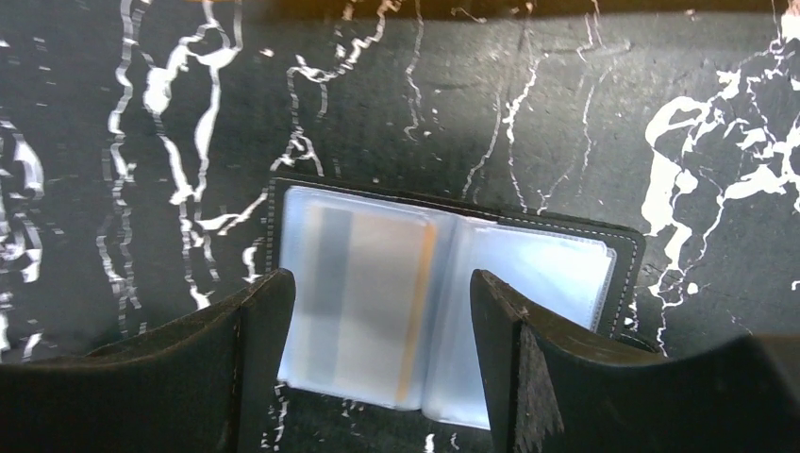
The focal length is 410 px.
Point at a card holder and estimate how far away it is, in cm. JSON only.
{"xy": [381, 250], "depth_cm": 18.2}
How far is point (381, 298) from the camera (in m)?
0.188
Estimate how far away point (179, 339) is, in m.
0.082
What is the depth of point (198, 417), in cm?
7.8
